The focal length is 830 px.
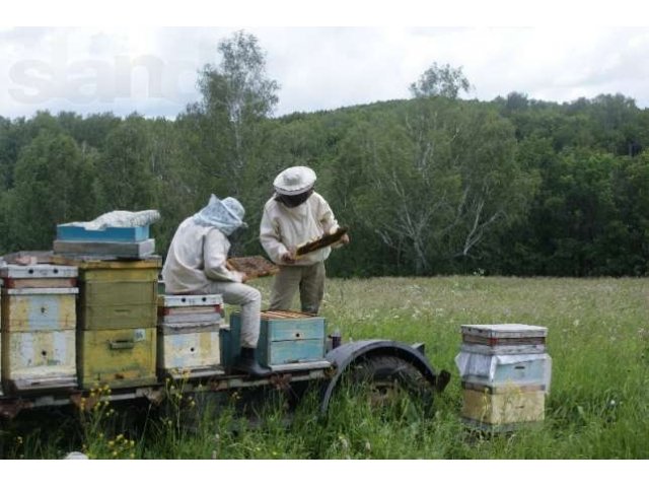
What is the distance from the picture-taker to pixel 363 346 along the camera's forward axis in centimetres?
655

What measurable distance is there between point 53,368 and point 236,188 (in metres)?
32.5

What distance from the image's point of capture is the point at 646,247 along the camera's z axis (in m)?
52.8

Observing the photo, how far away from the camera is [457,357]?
22.9 feet

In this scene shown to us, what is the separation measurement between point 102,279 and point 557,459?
342cm

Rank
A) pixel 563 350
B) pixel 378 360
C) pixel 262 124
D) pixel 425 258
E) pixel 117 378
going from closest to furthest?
pixel 117 378 → pixel 378 360 → pixel 563 350 → pixel 262 124 → pixel 425 258

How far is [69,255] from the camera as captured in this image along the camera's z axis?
18.2 feet

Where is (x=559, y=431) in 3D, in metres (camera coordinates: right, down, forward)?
(1.86, 1.49, 6.54)

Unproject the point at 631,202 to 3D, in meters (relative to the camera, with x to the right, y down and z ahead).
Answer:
(20.47, -2.74, 55.06)

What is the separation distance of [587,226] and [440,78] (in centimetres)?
1776

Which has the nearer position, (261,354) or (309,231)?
(261,354)

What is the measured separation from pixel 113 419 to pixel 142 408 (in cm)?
28

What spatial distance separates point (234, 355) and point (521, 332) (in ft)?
7.72

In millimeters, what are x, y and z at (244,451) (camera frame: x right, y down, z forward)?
(-548, 1436, 5684)

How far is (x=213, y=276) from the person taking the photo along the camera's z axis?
601 cm

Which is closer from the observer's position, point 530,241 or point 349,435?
point 349,435

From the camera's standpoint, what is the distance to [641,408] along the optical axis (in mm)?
6980

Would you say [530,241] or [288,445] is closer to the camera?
[288,445]

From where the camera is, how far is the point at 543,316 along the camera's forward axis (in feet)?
44.5

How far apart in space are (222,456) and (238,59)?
1319 inches

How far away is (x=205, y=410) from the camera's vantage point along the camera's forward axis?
5781 mm

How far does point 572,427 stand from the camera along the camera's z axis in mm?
6738

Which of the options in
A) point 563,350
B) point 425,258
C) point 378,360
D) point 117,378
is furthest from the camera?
point 425,258
